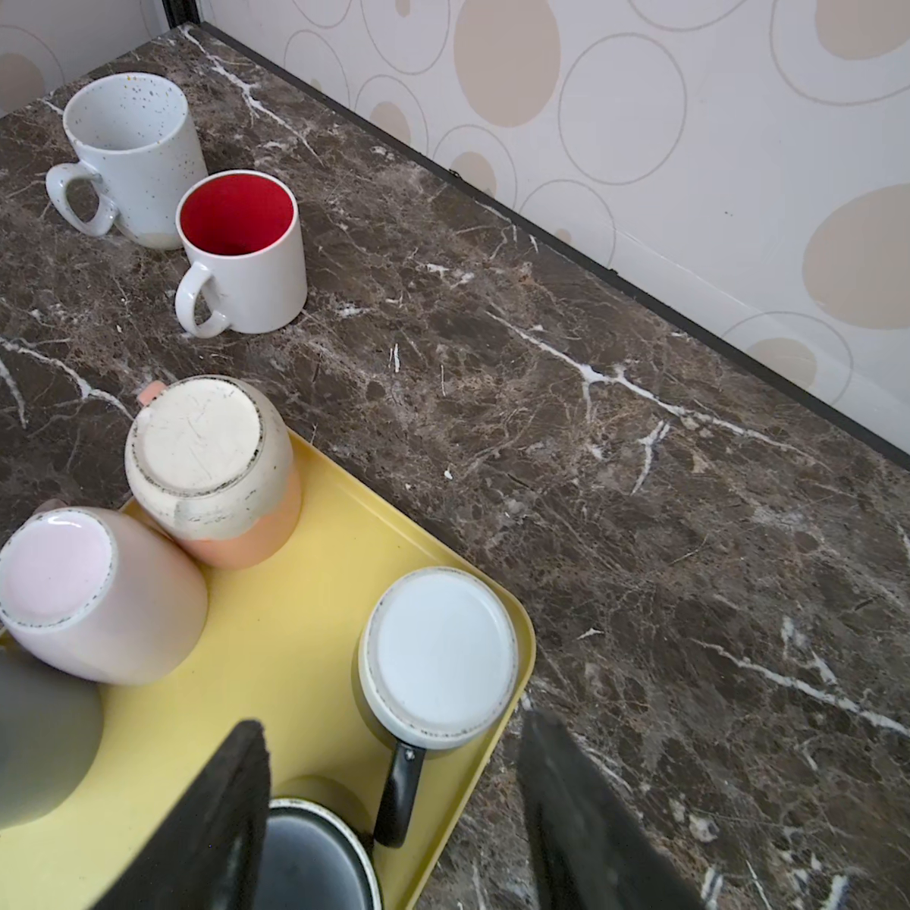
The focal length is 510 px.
Which way must the camera pan, left or right, for the red-lined mug at pixel x=237, y=219 to leave the frame without ever passing the middle?
right
If the image is covered over from the bottom upward, is the peach mug at pixel x=211, y=472 hidden before the red-lined mug at pixel x=237, y=219?
yes
Would a student be correct in claiming the camera is closer to the peach mug at pixel x=211, y=472 than to the red-lined mug at pixel x=237, y=219?
yes
Which image half, right or left, should the arm drop a lid in so it is on the other side from the red-lined mug at pixel x=237, y=219?
right
